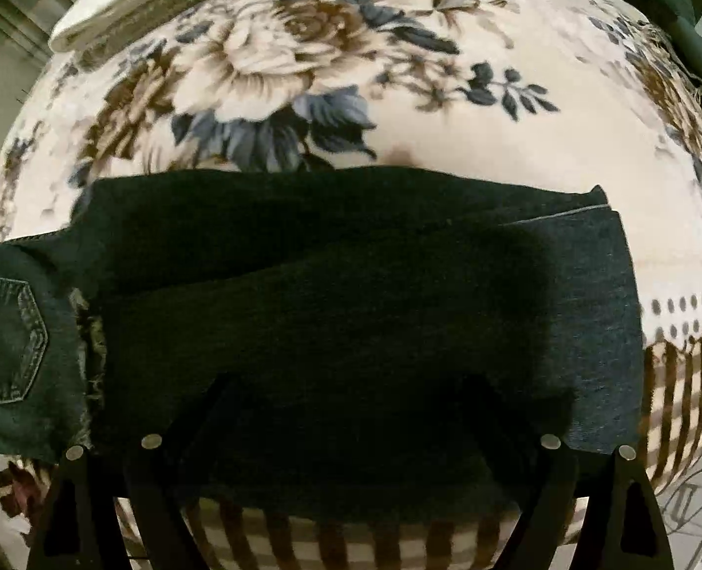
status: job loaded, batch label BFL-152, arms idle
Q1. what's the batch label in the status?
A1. BFL-152

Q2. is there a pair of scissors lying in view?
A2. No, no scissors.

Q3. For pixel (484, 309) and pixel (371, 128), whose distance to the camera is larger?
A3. Pixel (371, 128)

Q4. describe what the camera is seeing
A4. A pair of dark denim jeans lies folded on a cream cover with floral and brown check patterns, with two black grippers at the bottom of the frame.

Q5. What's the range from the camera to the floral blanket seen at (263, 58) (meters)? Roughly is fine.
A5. 0.17 m

